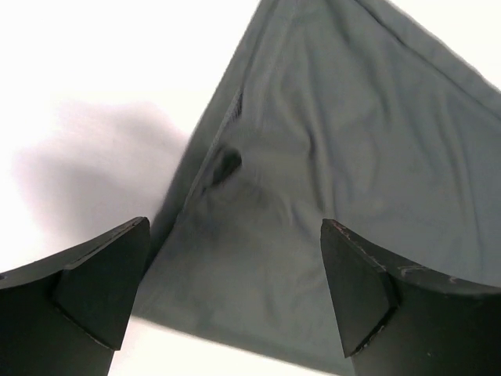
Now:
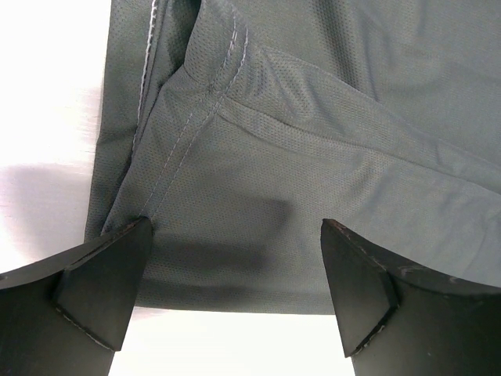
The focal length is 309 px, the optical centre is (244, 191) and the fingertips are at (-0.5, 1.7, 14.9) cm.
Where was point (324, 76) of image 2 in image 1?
[303, 205]
